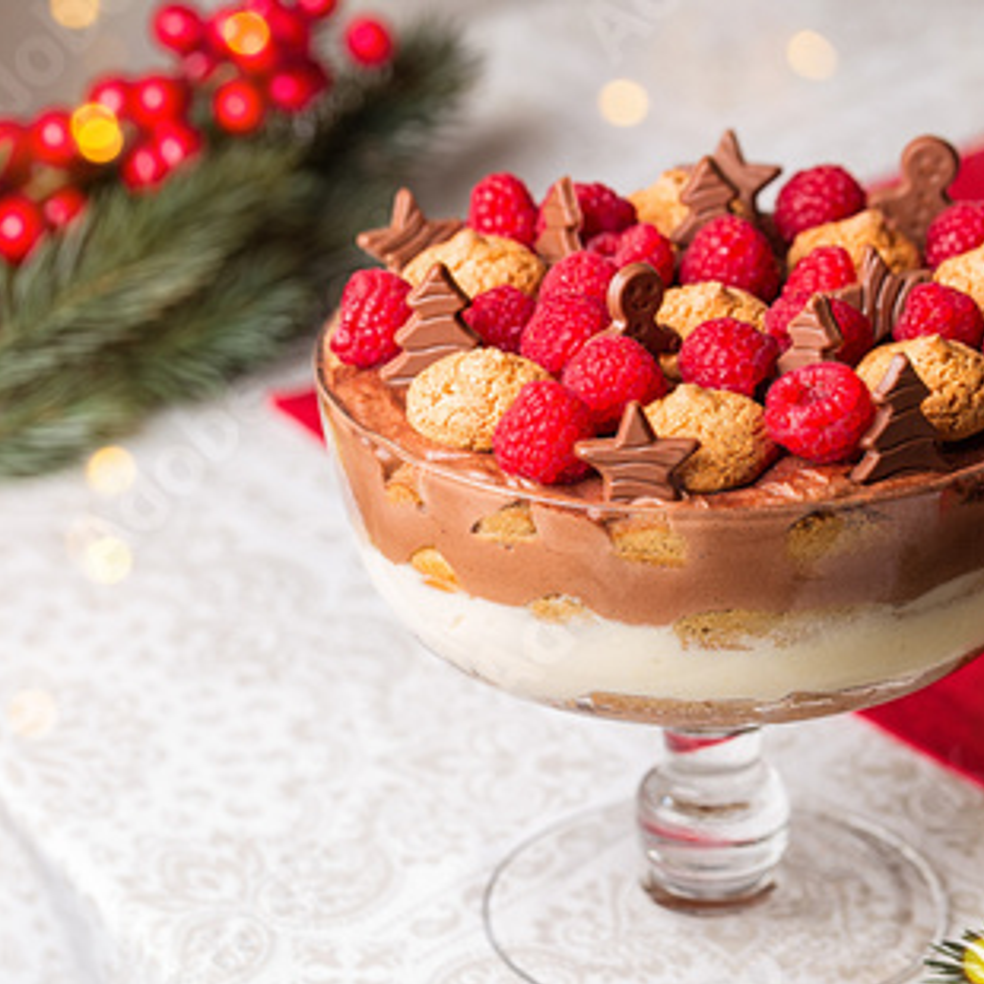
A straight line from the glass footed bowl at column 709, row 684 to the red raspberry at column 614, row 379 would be 0.07 metres long.
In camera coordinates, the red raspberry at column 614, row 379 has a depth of 0.61 metres.
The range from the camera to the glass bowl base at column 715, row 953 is 0.71 metres.
